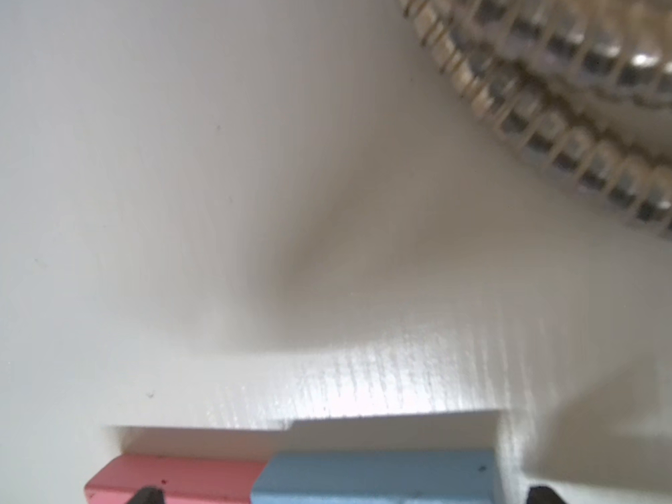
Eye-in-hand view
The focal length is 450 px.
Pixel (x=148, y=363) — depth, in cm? Looks like 12.7cm.
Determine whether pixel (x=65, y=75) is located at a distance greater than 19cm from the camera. no
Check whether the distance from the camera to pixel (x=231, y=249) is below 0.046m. no
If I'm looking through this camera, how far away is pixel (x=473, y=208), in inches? The depth is 3.5in.
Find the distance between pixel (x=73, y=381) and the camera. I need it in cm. 13.8cm.
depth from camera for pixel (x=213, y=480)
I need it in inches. It's about 4.8in away.
